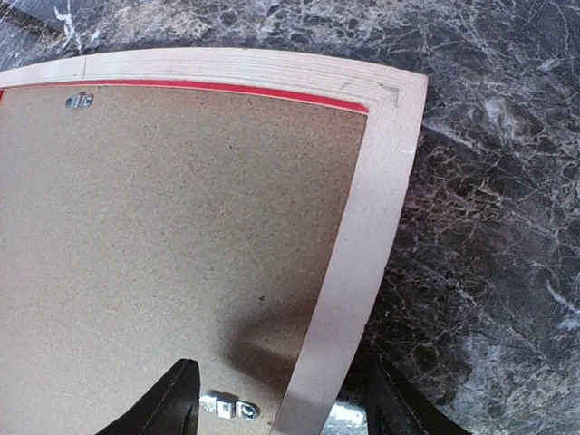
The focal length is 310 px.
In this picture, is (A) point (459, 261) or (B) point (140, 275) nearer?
(A) point (459, 261)

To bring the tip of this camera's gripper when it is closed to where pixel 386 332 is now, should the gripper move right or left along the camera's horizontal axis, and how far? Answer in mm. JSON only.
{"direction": "right", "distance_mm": 36}

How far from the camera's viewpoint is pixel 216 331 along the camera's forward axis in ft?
0.353

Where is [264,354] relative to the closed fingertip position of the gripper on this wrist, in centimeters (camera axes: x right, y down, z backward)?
(-0.7, -0.4, -0.9)

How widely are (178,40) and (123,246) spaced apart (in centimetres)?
10.3

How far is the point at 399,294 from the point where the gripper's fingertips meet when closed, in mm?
48

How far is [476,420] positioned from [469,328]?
0.134 ft

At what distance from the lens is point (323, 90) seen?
97mm

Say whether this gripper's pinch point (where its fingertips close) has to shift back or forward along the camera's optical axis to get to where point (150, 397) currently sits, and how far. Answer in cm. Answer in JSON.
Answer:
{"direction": "back", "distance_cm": 2.7}

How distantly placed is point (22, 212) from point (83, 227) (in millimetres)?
71

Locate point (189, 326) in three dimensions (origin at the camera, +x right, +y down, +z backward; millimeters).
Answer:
(-35, 41, -110)

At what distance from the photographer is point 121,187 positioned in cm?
12.5

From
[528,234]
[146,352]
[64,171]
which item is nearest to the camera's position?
[528,234]

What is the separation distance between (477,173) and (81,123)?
7.29 inches

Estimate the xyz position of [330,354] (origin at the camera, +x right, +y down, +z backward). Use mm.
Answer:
(15, 42, -89)

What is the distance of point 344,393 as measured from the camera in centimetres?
10.3

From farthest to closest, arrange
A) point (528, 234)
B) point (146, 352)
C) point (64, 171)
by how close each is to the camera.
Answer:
point (64, 171) > point (146, 352) > point (528, 234)

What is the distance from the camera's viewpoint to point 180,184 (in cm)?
11.7

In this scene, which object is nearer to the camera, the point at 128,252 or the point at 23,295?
the point at 128,252

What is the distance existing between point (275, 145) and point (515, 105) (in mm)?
92

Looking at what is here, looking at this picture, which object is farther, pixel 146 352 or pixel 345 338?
pixel 146 352

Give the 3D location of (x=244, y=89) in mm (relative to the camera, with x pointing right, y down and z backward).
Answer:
(-14, -48, -109)

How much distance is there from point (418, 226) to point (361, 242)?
2.5 centimetres

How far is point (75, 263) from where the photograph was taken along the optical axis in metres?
0.130

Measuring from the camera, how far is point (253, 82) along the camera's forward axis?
105 millimetres

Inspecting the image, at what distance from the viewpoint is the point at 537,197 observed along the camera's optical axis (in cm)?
8.5

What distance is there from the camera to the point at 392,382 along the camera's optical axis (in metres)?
0.074
